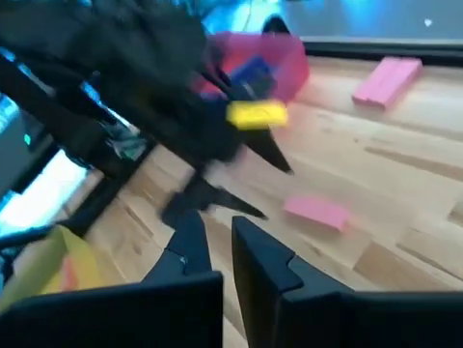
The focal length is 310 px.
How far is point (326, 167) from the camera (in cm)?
40.8
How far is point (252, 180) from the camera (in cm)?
47.2
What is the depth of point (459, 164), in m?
0.32
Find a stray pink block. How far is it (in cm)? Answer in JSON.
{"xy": [392, 87], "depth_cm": 39.6}
